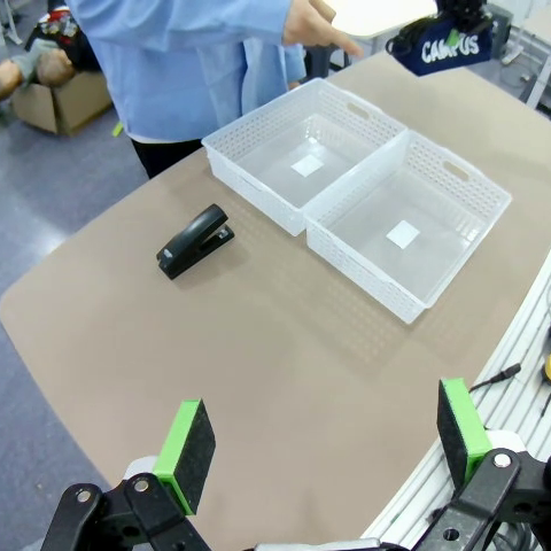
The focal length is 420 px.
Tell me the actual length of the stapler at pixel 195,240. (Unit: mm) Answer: 119 mm
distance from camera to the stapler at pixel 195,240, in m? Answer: 0.56 m
